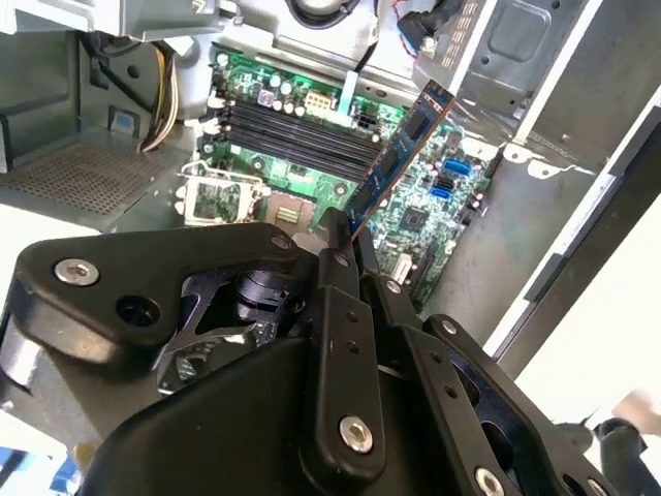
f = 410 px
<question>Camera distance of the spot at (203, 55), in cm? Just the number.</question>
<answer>32.0</answer>
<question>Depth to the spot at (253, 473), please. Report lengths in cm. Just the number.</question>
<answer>5.8</answer>
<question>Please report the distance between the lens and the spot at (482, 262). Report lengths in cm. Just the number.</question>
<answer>33.1</answer>
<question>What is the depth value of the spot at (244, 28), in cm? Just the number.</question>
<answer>30.5</answer>
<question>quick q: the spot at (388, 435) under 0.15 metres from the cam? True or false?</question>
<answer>True</answer>
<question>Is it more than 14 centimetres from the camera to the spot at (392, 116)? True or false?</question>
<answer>True</answer>
